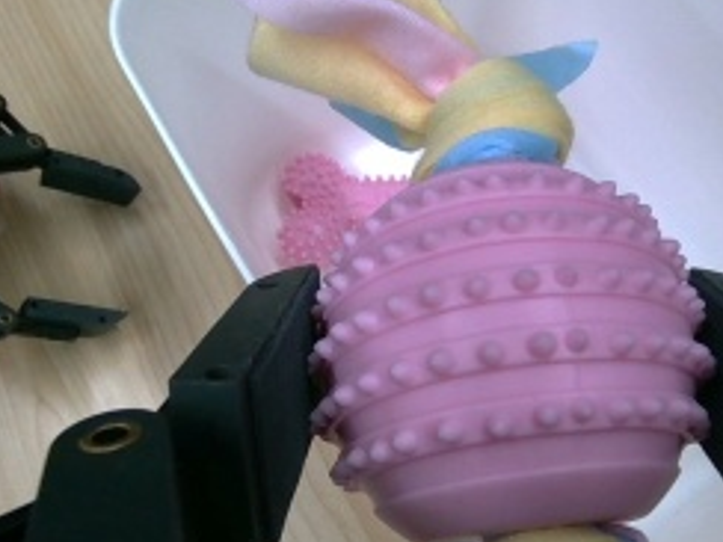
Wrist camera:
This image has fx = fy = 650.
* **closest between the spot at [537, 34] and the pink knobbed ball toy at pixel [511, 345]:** the pink knobbed ball toy at pixel [511, 345]
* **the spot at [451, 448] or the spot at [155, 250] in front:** the spot at [451, 448]
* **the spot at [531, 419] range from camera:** 6.9 centimetres
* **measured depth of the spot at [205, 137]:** 25.4 centimetres
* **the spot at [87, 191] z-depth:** 32.6 centimetres
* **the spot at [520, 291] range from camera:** 7.4 centimetres
